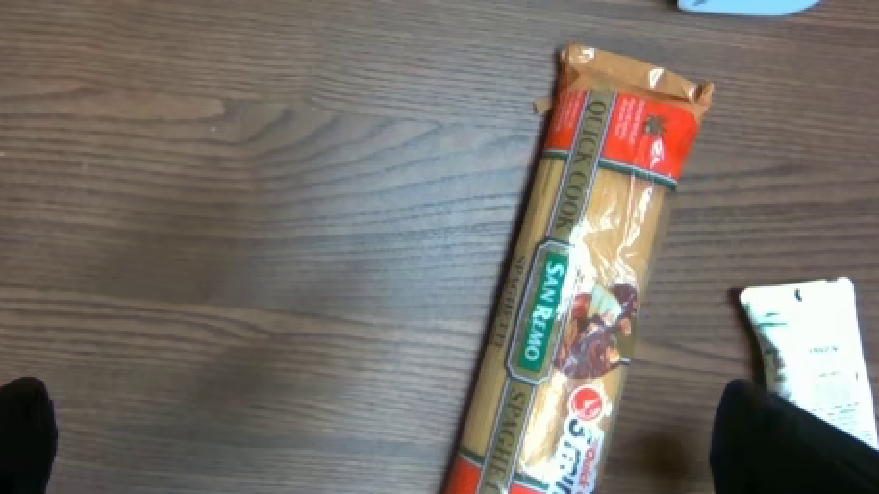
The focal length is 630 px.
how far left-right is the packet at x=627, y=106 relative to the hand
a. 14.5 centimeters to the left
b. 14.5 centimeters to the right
b.
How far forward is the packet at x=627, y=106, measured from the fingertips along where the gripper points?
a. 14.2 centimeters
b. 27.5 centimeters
b.
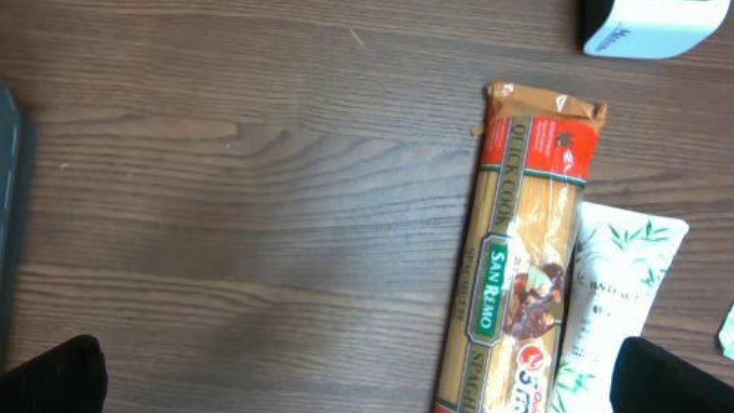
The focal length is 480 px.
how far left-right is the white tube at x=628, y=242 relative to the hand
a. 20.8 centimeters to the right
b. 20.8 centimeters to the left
a.
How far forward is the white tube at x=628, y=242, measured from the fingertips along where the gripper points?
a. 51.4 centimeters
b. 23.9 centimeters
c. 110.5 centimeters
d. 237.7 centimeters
b.
